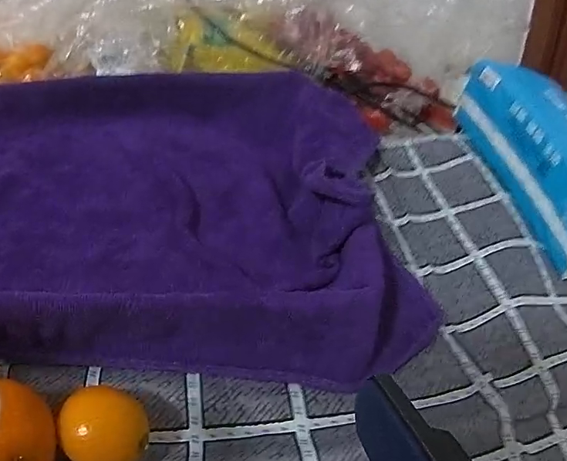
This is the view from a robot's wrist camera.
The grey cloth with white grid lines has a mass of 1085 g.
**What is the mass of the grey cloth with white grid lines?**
The grey cloth with white grid lines has a mass of 1085 g.

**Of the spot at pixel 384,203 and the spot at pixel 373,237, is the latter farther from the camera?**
No.

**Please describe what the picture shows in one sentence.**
The picture shows a purple towel spread across a surface, with orange fruit in front of it and clear plastic bags behind it.

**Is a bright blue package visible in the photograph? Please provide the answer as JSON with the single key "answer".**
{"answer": "yes"}

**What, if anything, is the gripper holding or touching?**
The gripper is not visibly holding anything, and whether it is touching the purple towel near its tip is unclear.

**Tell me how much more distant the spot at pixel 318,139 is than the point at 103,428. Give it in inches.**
Approximately 5.5 in.

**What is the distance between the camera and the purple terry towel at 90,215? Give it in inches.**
Approximately 9.9 in.

